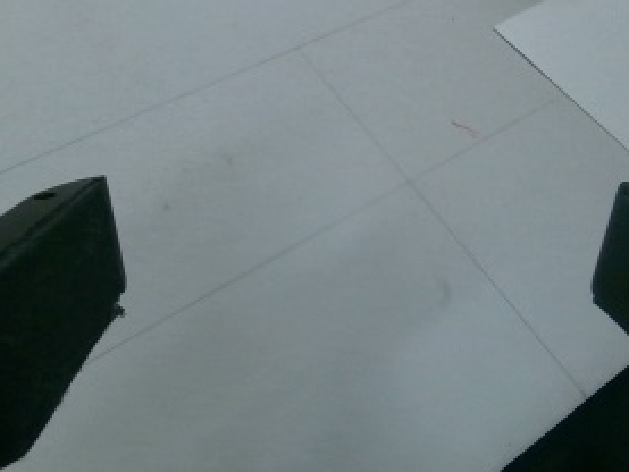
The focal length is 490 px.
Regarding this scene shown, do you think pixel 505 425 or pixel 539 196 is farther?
pixel 539 196

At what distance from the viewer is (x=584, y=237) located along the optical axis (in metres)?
0.205

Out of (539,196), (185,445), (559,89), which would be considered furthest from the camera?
(559,89)

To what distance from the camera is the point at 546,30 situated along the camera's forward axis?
0.260m

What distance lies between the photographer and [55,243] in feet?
0.235

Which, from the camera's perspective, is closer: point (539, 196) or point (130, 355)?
point (130, 355)

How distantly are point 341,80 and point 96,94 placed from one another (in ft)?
0.371

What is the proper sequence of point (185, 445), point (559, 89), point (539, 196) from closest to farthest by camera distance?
point (185, 445)
point (539, 196)
point (559, 89)

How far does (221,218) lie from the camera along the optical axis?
0.201 meters

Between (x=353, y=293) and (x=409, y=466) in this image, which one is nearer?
(x=409, y=466)

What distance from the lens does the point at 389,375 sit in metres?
0.176

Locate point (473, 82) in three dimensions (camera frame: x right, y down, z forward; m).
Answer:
(0.078, -0.075, 0.241)

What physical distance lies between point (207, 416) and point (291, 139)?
120mm

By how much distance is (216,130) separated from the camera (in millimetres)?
220

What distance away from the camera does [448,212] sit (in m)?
0.207

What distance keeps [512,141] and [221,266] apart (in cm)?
14.3

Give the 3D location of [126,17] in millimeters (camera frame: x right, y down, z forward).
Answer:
(-94, -109, 249)

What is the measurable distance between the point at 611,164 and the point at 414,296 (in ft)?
0.385

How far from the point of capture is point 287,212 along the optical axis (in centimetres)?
20.3

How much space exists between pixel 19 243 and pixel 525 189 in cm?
20.0

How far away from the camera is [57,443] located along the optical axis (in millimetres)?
160

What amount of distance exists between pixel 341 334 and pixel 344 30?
0.158m

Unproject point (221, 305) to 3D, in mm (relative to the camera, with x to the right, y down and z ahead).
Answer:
(-35, 26, 184)
